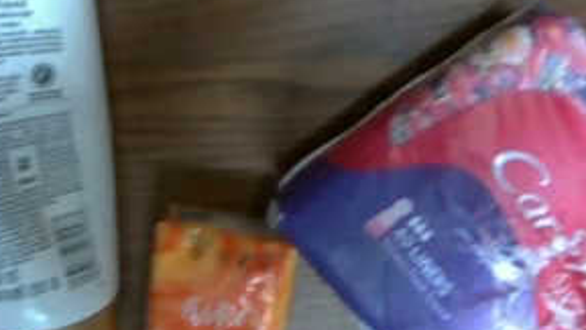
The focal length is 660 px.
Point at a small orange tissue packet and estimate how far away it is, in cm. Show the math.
Pixel: (224, 261)
Edge pixels: (150, 301), (285, 318)
Size in pixels = sqrt((285 - 150)^2 + (318 - 301)^2) = 136 px
Physical size: about 5.1 cm
Depth = focal length * physical size / size in pixels = 660 * 5.1 / 136 = 24.7 cm
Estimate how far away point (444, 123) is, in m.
0.212
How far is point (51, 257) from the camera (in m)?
0.218
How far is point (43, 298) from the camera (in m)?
0.217
